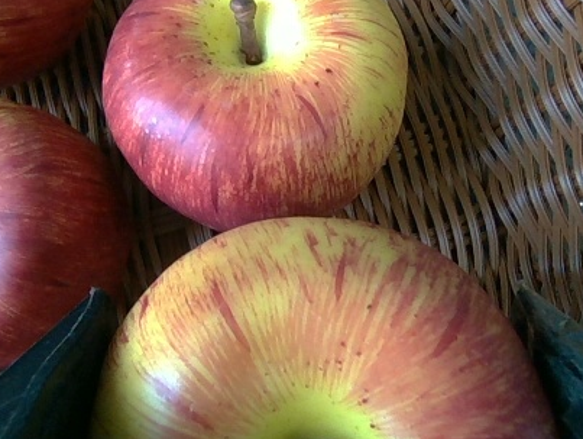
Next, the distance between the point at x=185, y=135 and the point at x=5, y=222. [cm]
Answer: 4.2 centimetres
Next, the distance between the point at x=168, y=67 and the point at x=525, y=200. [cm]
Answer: 11.0 centimetres
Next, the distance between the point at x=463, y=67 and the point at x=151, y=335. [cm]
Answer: 14.4 centimetres
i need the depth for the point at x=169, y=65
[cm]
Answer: 11.5 centimetres
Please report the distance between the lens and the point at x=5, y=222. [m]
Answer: 0.116 metres
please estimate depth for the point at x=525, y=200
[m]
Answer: 0.170 metres
